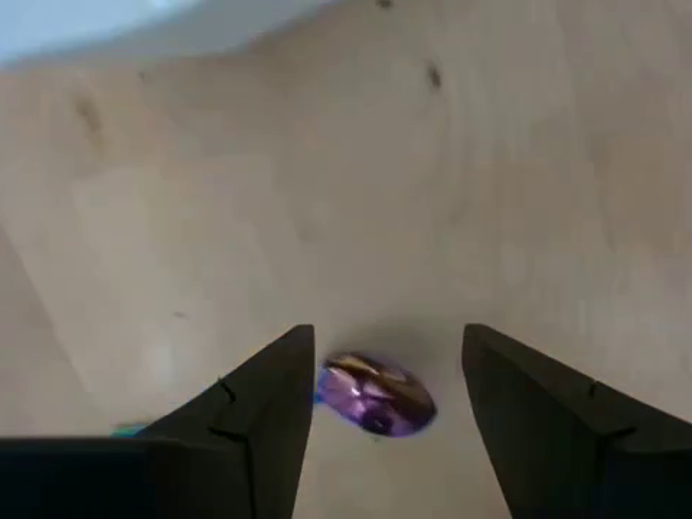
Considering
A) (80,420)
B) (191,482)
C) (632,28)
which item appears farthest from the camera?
(80,420)

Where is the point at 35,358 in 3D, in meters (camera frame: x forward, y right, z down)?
(0.231, -0.157, 0.050)

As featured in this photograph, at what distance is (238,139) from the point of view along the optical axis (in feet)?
0.533

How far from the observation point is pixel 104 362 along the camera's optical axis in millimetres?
216

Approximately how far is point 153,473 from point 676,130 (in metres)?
0.144

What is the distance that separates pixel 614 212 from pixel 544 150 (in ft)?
0.088

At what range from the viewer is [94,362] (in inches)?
8.59

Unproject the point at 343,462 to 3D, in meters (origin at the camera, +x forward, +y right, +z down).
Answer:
(0.189, -0.001, 0.083)

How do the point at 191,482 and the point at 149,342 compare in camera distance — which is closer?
the point at 191,482

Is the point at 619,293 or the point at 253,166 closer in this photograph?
the point at 619,293

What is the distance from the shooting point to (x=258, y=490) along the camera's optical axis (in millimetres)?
62

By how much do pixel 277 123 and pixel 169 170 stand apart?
0.160 feet

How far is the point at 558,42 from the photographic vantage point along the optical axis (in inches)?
4.95

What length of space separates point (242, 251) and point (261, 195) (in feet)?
0.077

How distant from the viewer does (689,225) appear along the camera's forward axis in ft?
0.421

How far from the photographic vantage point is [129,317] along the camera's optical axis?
203mm

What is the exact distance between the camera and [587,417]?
0.205ft

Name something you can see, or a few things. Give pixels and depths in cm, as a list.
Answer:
- spoon (375,395): 15.9 cm
